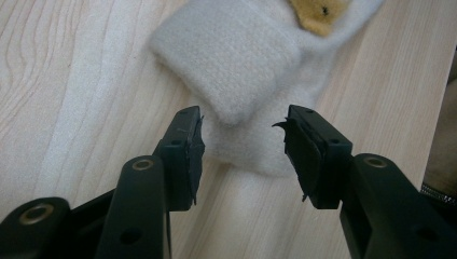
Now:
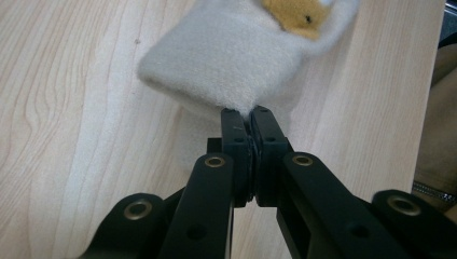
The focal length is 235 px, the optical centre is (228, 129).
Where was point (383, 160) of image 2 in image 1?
[396, 158]
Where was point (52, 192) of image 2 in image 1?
[24, 167]
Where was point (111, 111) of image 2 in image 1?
[106, 76]
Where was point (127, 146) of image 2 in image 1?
[124, 119]
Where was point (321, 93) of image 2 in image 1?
[342, 81]
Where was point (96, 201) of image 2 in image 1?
[81, 181]
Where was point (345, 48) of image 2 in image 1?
[369, 36]
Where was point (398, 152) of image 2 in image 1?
[411, 151]
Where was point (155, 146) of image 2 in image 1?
[157, 122]
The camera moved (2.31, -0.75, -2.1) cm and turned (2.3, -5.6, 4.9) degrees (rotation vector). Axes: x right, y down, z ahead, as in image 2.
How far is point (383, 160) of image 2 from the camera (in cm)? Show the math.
Same point in image 1: (396, 158)
Lens distortion: small
Without the rotation = (396, 158) rotated by (-2.3, 5.6, -4.9) degrees = (437, 154)
Parallax in x = 437 − 383 = 54 px
Pixels from centre = 437 − 228 = 209 px
Depth = (focal length × move right − pixels from centre × move ahead) / parallax = (235 × 2.31 − 209 × (-2.1)) / 54 = (542.85 − (-438.9)) / 54 = 981.75 / 54 = 18.2 cm
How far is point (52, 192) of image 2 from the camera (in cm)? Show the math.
Same point in image 1: (24, 167)
Lens distortion: small
Without the rotation = (24, 167) rotated by (-2.3, 5.6, -4.9) degrees = (64, 189)
Parallax in x = 64 − 52 = 12 px
Pixels from centre = 64 − 228 = -164 px
Depth = (focal length × move right − pixels from centre × move ahead) / parallax = (235 × 2.31 − (-164) × (-2.1)) / 12 = (542.85 − 344.4) / 12 = 198.45 / 12 = 16.5 cm
